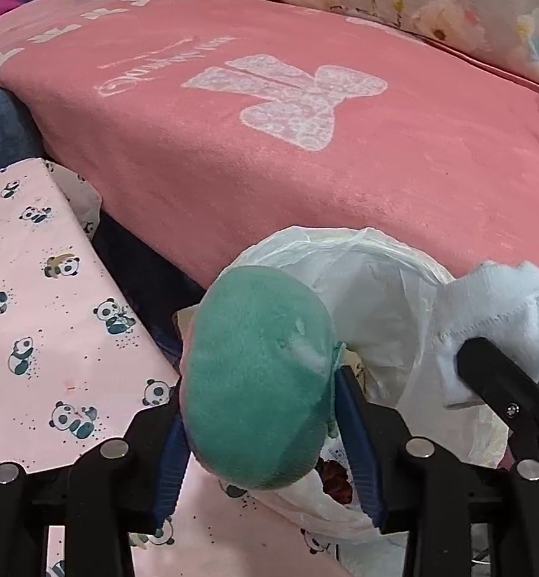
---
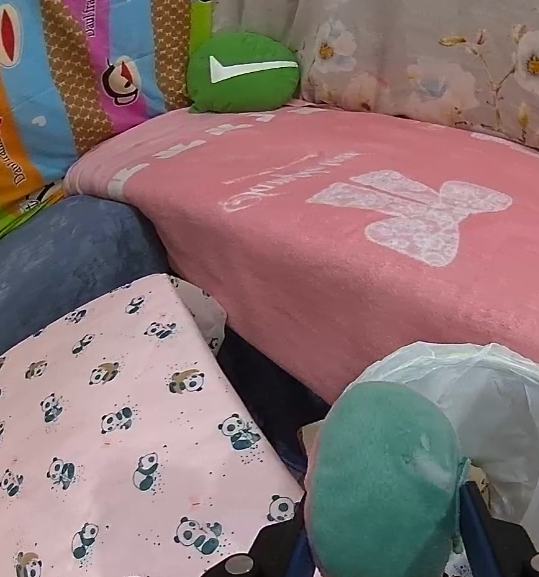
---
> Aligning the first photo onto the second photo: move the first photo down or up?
down
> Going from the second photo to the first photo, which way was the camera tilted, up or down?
down
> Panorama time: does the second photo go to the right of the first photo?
no
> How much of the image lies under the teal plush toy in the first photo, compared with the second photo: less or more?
more
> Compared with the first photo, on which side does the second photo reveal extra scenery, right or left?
left
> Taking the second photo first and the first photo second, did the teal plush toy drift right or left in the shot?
left
